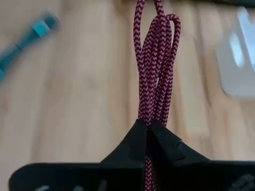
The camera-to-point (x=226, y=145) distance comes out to 28.0 centimetres.
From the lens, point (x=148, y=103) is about 10.4 centimetres away.
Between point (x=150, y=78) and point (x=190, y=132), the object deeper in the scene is point (x=190, y=132).
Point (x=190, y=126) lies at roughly 28.5 centimetres from the camera.
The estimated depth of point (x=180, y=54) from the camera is 33.7 centimetres.
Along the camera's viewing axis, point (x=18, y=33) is 31.0 centimetres out.
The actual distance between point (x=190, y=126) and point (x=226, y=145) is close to 6.7 centimetres.
